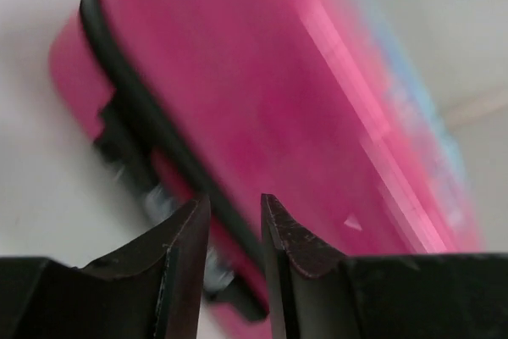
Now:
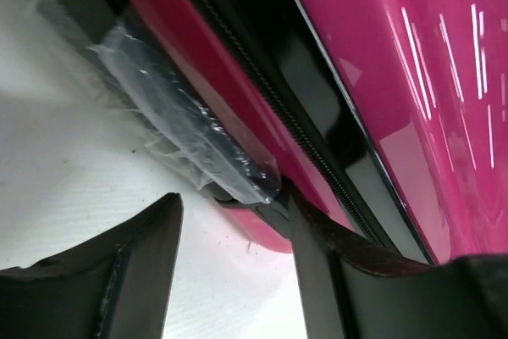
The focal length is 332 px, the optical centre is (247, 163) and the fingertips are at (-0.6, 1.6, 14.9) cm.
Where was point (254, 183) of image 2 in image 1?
[221, 273]
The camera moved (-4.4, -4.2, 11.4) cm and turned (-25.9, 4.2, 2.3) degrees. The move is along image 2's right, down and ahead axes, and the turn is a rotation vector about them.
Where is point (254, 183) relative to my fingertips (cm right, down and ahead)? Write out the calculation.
Same point in image 1: (221, 273)
Lens distortion: small
With the camera's turn undone = (221, 273) rotated by (25.9, -4.2, -2.3) degrees = (199, 121)
Disparity in y = 121 - 183 = -62 px
Pixels from centre = 121 - 163 = -42 px
Depth = (focal length · move down - pixels from centre · move ahead) / disparity = (332 · (-4.2) - (-42) · 11.4) / (-62) = (-1394.4 - (-478.8)) / (-62) = -915.6 / (-62) = 14.8 cm
Right of the camera = (x - centre x) · depth / focal length = (254 - 247) · 14.8 / 332 = 0.3 cm
Down from the camera = (y - centre y) · depth / focal length = (183 - 163) · 14.8 / 332 = 0.9 cm
From the fingertips = (right, down, depth) - fingertips = (0.3, 0.9, 14.8) - (-0.6, 1.6, 14.9) = (0.9, -0.7, -0.1) cm
Would closing now pinch that exact spot? yes
